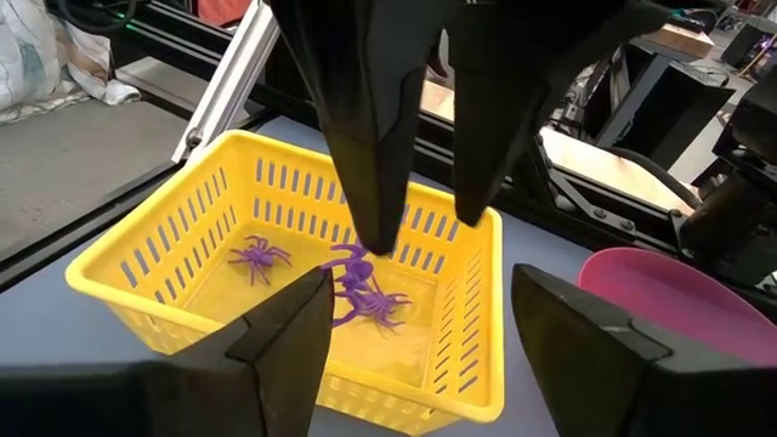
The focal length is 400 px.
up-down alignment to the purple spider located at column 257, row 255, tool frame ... 39 millimeters down
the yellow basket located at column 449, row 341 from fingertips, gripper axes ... 19 millimeters to the right, 64 millimeters down, 59 millimeters forward
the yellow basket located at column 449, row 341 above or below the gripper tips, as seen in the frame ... below
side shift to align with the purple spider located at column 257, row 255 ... 82 millimeters to the left
